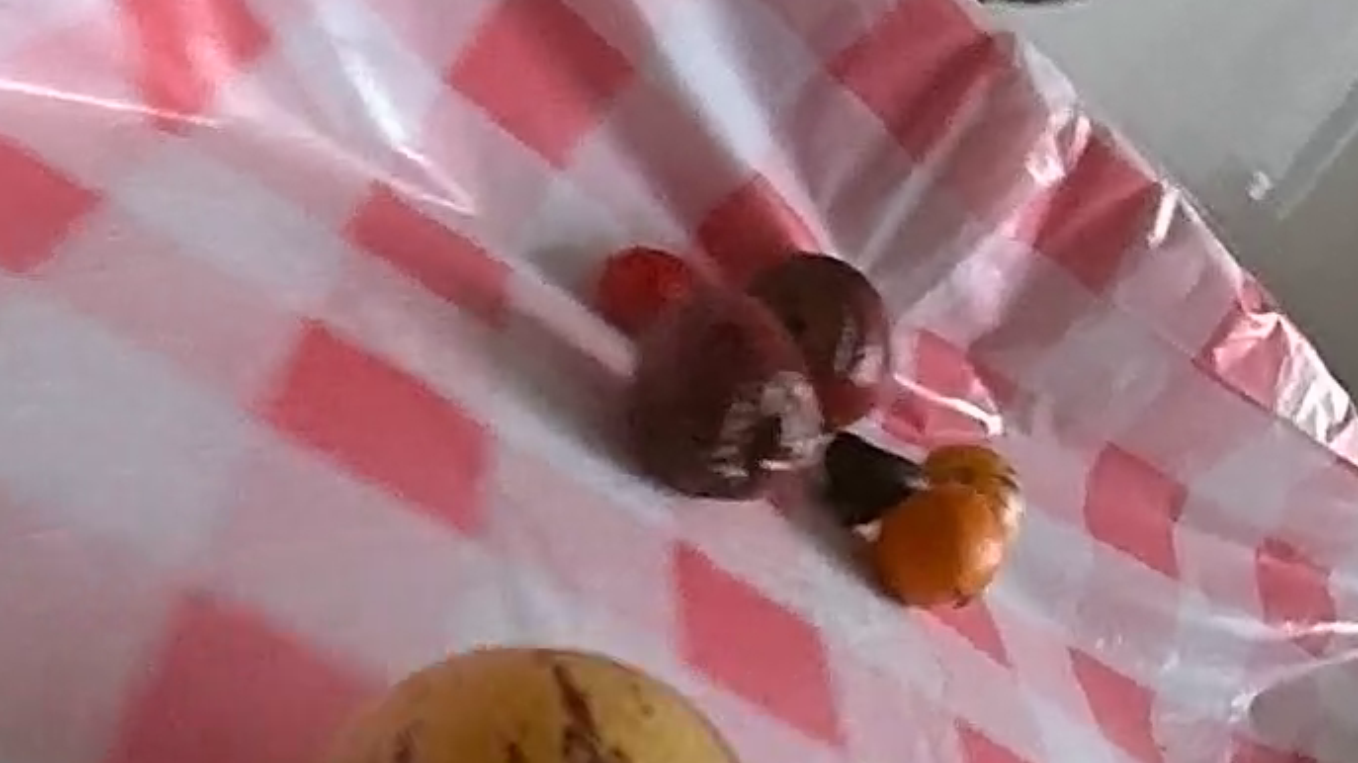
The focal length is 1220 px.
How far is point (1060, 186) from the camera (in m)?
0.450
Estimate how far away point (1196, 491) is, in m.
0.527
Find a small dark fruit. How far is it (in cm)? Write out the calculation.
Location: (819, 297)
Endpoints: (794, 256), (878, 403)
Size in pixels = √((878 - 794)² + (403 - 256)²) = 169 px
Real size ≈ 6.1 cm
Distance = focal length × real size / size in pixels = 1220 × 6.1 / 169 = 44.0 cm
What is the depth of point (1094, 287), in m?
0.471
